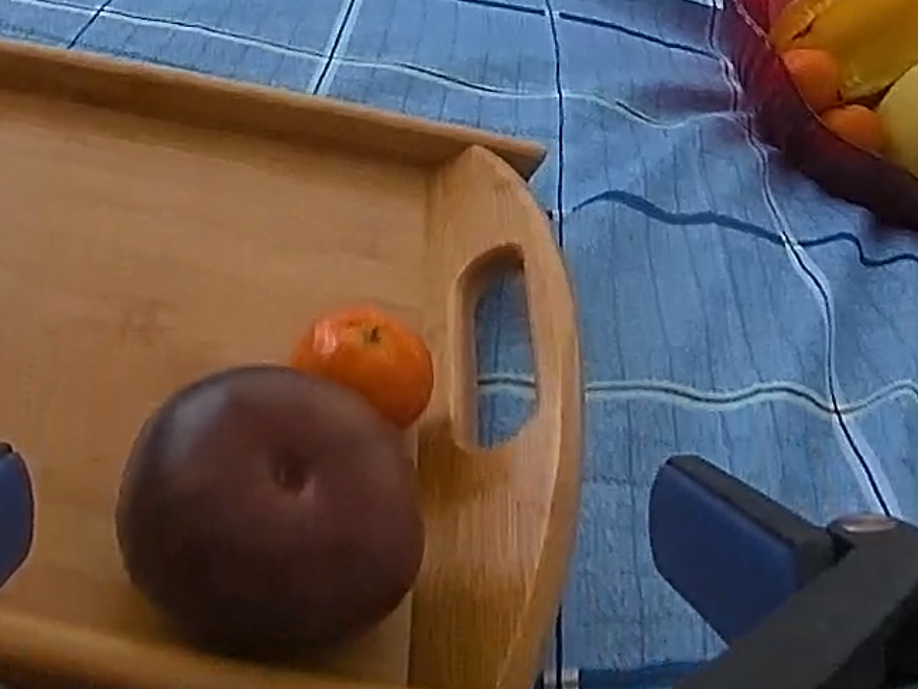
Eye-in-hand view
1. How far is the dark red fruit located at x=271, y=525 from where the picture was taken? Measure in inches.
7.6 inches
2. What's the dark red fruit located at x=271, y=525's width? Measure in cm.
6.2 centimetres
